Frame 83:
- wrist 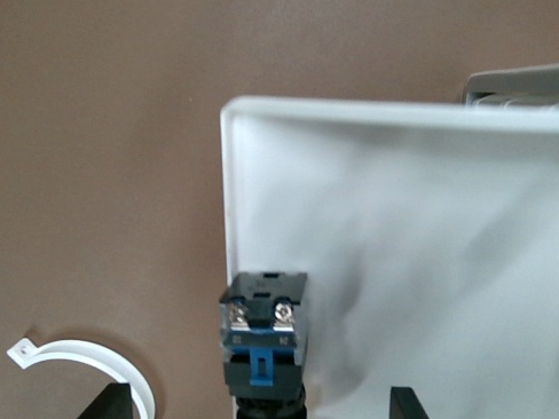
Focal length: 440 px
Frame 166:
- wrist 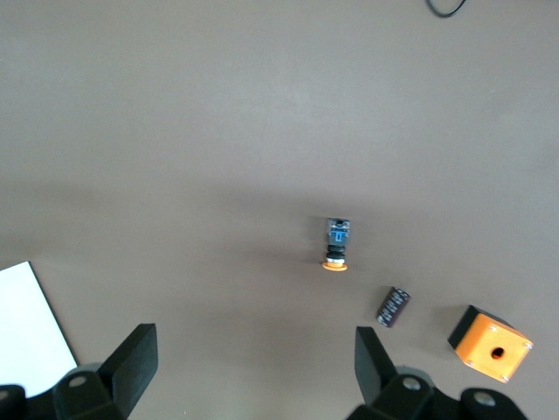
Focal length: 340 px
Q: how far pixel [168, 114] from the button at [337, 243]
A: Approximately 33.6 cm.
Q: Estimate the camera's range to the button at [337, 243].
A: Close to 52.3 cm.
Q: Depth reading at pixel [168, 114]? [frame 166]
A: Around 53.5 cm.
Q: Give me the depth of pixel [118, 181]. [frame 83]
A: The depth is 41.3 cm.
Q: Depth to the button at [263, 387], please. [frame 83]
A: The depth is 16.4 cm.
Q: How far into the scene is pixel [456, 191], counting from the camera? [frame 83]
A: Around 19.0 cm.
